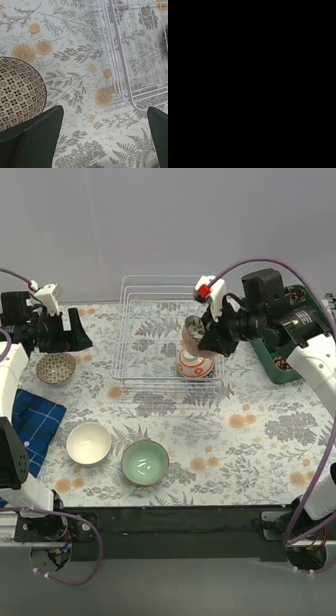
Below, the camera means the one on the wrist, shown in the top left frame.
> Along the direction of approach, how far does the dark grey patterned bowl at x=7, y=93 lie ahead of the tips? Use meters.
0.096 meters
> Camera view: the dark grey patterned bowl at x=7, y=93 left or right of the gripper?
Left
